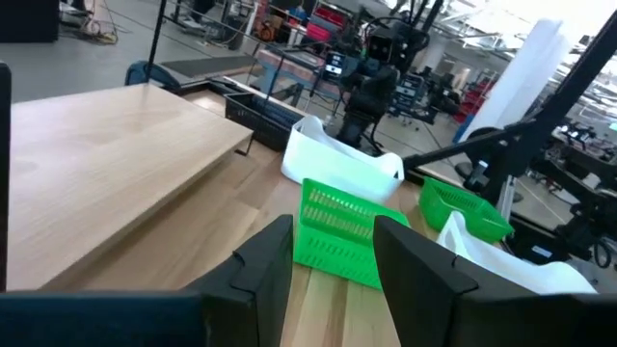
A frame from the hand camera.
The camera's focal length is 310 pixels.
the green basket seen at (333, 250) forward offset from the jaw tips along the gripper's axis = 0.19 m
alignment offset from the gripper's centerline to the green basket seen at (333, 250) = right: 0.01 m and down: 0.13 m
